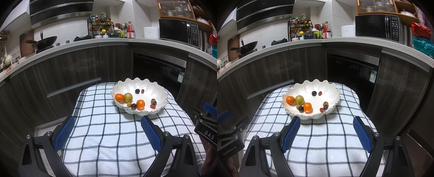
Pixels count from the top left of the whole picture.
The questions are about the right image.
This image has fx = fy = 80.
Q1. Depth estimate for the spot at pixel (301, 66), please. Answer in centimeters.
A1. ~81.4 centimeters

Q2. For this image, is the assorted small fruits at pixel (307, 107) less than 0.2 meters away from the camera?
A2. no

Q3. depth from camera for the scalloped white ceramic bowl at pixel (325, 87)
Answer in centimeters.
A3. ~48.3 centimeters

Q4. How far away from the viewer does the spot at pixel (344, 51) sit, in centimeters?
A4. ~62.9 centimeters

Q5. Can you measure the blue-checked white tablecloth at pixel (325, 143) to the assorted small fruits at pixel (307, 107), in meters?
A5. ~0.168 meters

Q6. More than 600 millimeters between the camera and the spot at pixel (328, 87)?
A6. no

